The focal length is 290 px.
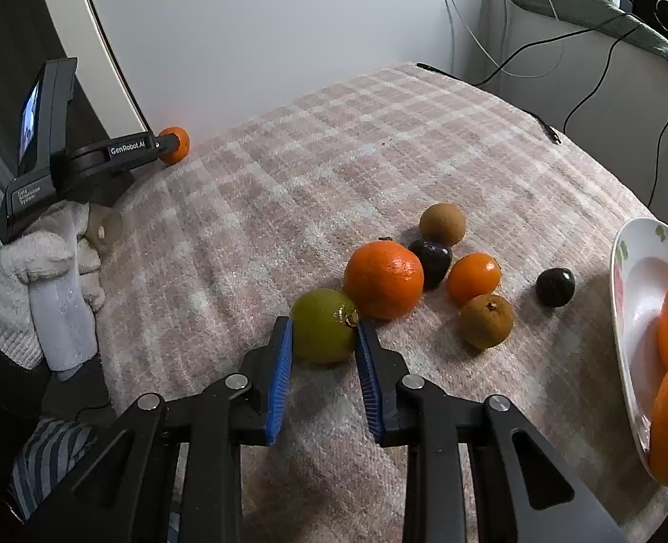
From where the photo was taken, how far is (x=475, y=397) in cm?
11.3

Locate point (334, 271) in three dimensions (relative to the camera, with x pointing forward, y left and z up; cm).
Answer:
(15.9, -0.1, 0.0)

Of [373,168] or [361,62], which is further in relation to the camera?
[361,62]

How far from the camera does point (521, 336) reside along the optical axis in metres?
0.13

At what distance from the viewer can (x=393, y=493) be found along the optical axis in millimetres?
95

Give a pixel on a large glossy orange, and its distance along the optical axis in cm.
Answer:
(384, 280), 12.0 cm

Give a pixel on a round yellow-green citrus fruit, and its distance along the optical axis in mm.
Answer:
[323,326], 116 mm

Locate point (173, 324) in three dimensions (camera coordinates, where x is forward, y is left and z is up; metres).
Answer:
(0.148, 0.092, -0.032)

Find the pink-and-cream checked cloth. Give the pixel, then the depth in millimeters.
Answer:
[271,181], 205 millimeters

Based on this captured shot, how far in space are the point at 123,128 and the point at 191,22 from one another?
0.13 metres

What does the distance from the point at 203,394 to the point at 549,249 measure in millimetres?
199

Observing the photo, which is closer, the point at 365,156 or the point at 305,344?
the point at 305,344

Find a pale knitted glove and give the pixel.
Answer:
[10,294]

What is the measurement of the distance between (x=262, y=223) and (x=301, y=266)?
4.5 centimetres

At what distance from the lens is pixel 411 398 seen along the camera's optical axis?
0.247ft

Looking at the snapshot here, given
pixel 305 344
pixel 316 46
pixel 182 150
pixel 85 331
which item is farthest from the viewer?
pixel 316 46

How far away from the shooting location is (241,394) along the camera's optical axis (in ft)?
0.25

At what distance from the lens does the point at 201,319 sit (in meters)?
0.15

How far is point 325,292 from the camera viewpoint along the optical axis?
12.5 centimetres

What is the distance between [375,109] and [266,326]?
0.754ft

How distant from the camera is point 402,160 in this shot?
0.672 feet
